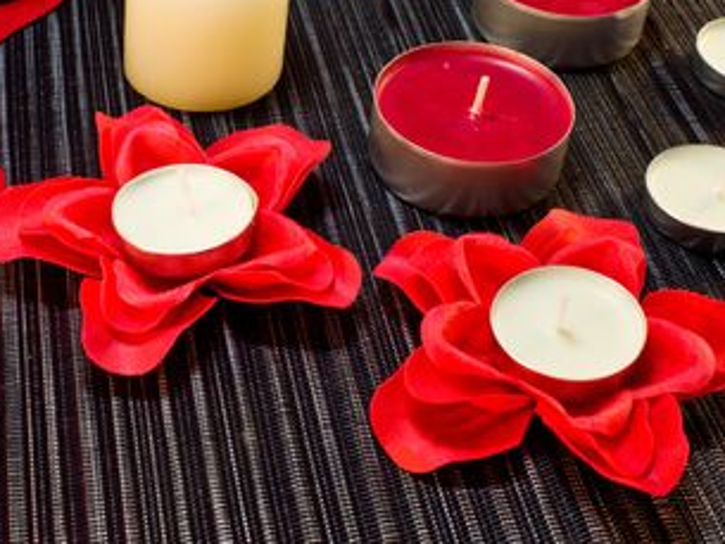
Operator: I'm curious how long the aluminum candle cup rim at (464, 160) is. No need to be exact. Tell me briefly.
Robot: It's about 59 mm long.
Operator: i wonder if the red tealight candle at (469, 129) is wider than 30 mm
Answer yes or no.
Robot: yes
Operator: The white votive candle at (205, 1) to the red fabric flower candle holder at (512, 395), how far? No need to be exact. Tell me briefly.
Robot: Close to 151 mm.
